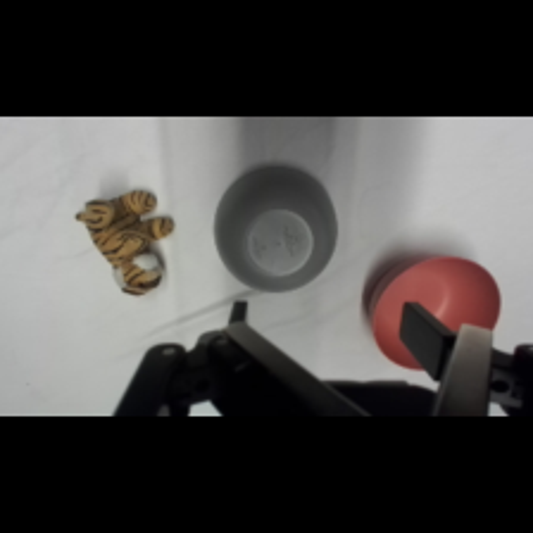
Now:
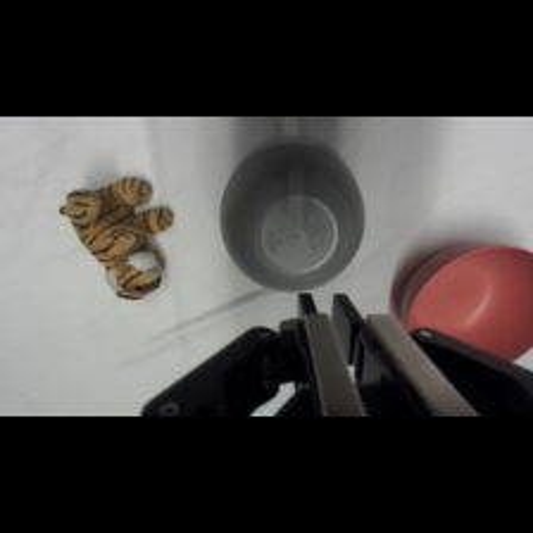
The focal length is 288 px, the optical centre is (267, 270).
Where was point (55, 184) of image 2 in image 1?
[73, 194]
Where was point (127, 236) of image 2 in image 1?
[135, 239]
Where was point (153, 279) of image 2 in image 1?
[154, 278]
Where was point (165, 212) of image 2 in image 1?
[167, 221]
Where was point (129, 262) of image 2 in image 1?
[134, 262]
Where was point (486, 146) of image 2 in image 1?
[440, 173]
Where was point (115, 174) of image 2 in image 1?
[125, 187]
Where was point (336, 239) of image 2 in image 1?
[311, 247]
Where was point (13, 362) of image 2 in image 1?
[22, 351]
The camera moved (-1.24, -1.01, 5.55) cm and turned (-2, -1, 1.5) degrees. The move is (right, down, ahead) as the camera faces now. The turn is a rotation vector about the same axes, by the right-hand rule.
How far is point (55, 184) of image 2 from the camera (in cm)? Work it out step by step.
In image 1: (73, 194)
Lens distortion: small
With the camera's turn undone = (73, 194) rotated by (2, 1, -1.5) degrees = (76, 189)
Shift in x = 76 - 55 = 21 px
Pixels from centre = 76 - 267 = -191 px
Depth = (focal length * move right - pixels from centre * move ahead) / shift = (288 * (-1.24) - (-191) * 5.55) / 21 = (-357.12 - (-1060.05)) / 21 = 702.93 / 21 = 33.5 cm
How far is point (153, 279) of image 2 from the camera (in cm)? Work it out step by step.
In image 1: (154, 278)
Lens distortion: small
With the camera's turn undone = (154, 278) rotated by (2, 1, -1.5) degrees = (160, 271)
Shift in y = 271 - 279 = -8 px, too small to triangulate
Estimated depth ~ 33.5 cm
